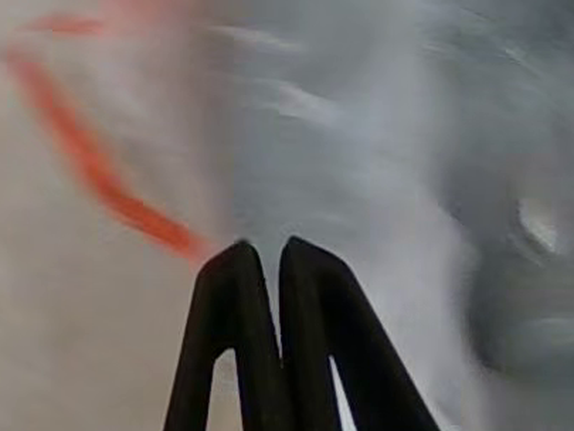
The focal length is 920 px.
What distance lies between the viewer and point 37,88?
442mm

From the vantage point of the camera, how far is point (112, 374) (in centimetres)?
51.2

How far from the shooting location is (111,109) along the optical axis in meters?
0.46

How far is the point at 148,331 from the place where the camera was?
19.82 inches

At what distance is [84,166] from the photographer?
1.517ft

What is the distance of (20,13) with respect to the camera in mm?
426

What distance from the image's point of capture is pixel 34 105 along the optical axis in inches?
17.54

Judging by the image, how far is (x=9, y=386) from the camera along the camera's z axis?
0.51 meters
